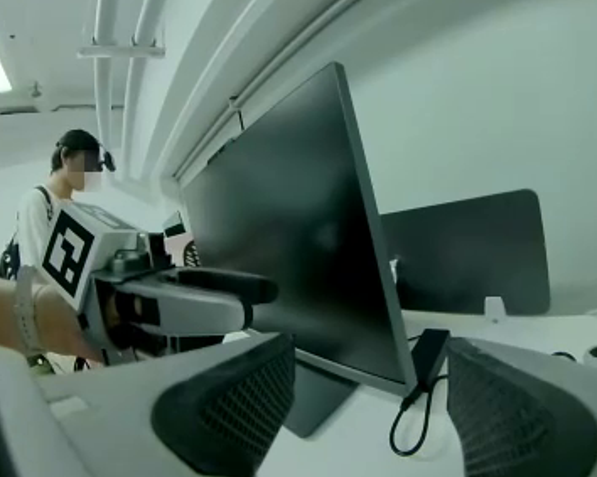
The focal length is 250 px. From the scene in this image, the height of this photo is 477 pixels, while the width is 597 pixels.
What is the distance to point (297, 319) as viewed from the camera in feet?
1.092

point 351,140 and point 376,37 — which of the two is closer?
point 351,140

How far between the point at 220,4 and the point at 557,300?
1.651 meters

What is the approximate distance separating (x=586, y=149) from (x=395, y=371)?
64.2 centimetres

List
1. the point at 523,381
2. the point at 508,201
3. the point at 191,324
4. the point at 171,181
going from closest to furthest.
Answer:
the point at 523,381, the point at 191,324, the point at 508,201, the point at 171,181

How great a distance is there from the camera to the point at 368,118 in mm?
785

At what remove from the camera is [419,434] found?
26.4 cm

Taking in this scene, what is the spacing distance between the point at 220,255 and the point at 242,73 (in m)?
1.103

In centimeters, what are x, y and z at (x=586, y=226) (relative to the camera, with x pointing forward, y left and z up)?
(35.6, -66.5, 1.0)

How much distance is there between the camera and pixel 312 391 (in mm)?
423

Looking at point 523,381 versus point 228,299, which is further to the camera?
point 228,299

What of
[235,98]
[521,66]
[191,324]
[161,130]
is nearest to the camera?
[191,324]

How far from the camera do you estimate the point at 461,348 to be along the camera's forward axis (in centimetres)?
7.6

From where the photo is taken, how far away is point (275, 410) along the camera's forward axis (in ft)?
0.287

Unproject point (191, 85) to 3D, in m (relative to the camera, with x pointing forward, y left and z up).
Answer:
(1.438, 0.708, 0.912)

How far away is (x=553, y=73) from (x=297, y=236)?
2.238 ft

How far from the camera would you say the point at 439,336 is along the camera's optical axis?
38.8 centimetres

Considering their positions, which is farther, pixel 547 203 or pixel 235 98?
pixel 235 98

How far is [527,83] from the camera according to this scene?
0.377 meters

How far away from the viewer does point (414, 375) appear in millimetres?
221

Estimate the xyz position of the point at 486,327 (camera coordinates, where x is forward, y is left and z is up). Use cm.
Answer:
(37.5, -33.3, -17.7)

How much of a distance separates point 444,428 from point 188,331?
31.6 centimetres

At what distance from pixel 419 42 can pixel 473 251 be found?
0.635 metres
